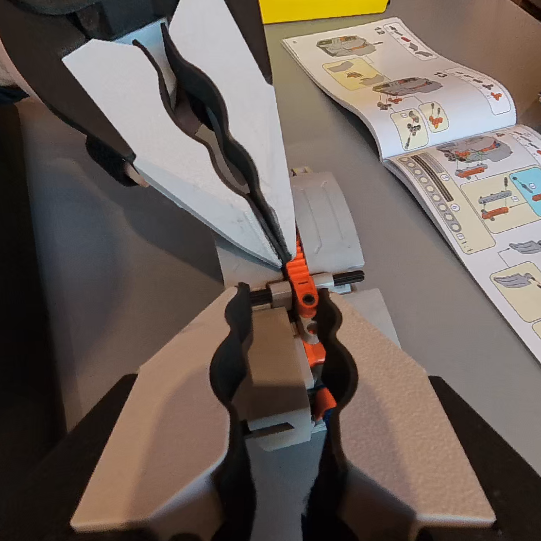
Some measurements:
Question: Estimate the extra distance from the camera to point (200, 250) compared with the orange connector @ (305, 291).
Options: 0.222 meters | 0.096 meters | 0.146 meters
Answer: 0.096 meters

Question: Let me check the distance from the grey brick model @ (275, 371) to the orange connector @ (305, 291).
Options: 0.033 meters | 0.007 meters | 0.003 meters | 0.015 meters
Answer: 0.033 meters

Question: I'd like to know the distance between point (89, 426) and point (288, 494).
Options: 0.025 meters | 0.114 meters | 0.053 meters
Answer: 0.114 meters

Question: In terms of distance from the camera, does point (78, 98) exceed point (89, 426)?
Options: Yes | No
Answer: Yes

Question: Find the depth of the grey brick model @ (275, 371).
Options: 0.256 meters | 0.468 meters | 0.076 meters | 0.140 meters
Answer: 0.140 meters

Question: I need to know: is point (512, 429) over 0.071 meters from the camera?
Options: No | Yes
Answer: Yes

Question: Is it point (8, 374) or point (6, 228) that's closer to the camera?
Options: point (8, 374) | point (6, 228)
Answer: point (8, 374)

